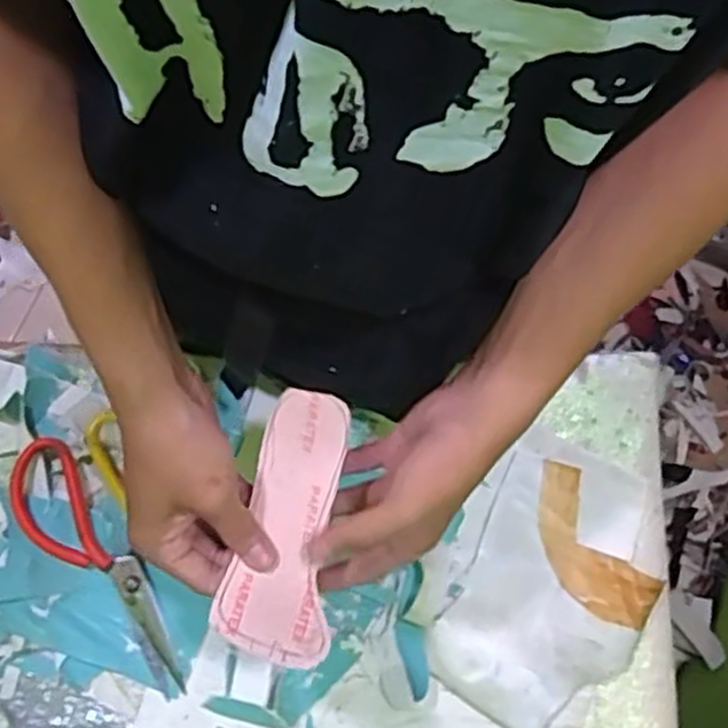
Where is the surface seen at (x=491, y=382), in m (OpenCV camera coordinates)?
(0.071, 0.008, 0.458)

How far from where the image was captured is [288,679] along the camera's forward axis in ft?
2.036

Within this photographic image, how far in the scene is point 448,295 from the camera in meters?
0.448

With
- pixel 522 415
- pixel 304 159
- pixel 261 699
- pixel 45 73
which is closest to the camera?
pixel 304 159

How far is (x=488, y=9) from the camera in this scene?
24.8 cm

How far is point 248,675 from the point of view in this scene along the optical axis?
0.609 meters

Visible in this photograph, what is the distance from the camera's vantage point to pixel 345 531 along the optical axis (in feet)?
1.512

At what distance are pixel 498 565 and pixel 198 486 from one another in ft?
0.938

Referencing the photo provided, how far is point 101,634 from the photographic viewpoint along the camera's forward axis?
62.0cm

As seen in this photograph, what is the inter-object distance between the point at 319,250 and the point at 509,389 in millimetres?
149

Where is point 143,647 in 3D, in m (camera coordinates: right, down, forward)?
(-0.164, 0.208, 0.624)

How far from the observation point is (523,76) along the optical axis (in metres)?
0.281

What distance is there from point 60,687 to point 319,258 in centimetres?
42.4

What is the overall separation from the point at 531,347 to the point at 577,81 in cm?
19.6

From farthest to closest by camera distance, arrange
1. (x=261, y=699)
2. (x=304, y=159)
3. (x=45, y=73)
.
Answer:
(x=261, y=699) > (x=45, y=73) > (x=304, y=159)

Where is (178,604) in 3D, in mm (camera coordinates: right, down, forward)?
(-140, 179, 630)

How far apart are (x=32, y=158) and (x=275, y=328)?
0.503 ft

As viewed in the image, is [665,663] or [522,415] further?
[665,663]

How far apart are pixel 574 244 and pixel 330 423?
0.588 feet

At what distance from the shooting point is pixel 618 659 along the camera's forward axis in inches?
24.32

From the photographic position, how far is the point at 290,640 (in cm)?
45.5

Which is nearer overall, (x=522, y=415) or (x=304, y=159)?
(x=304, y=159)

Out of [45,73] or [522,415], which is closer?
[45,73]
